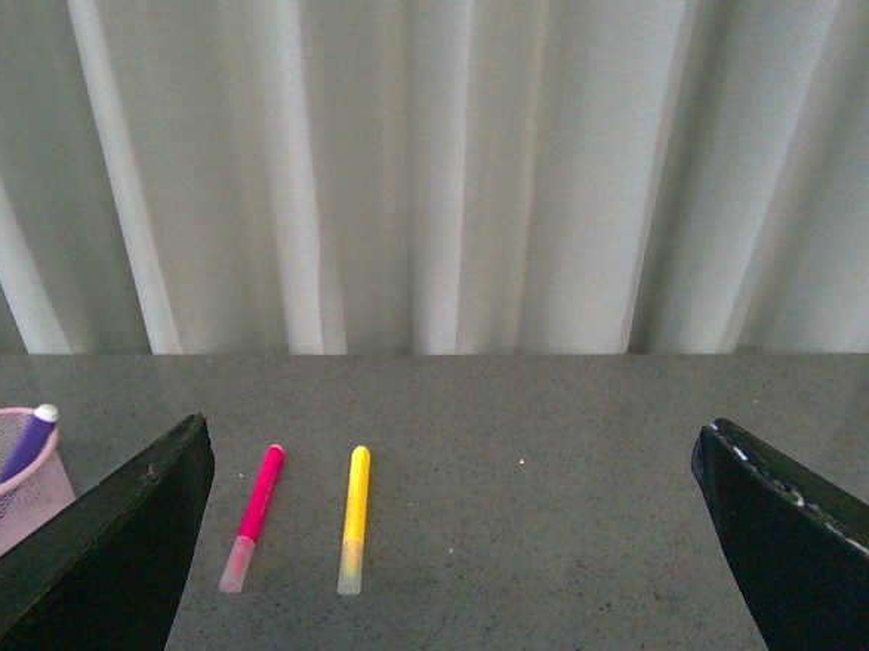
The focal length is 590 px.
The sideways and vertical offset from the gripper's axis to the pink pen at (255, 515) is 11.4 cm left and 29.0 cm down.
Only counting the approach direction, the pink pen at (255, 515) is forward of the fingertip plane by 22.6 cm.
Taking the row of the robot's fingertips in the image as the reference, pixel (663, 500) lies below it.
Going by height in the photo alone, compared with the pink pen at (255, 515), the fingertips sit higher.
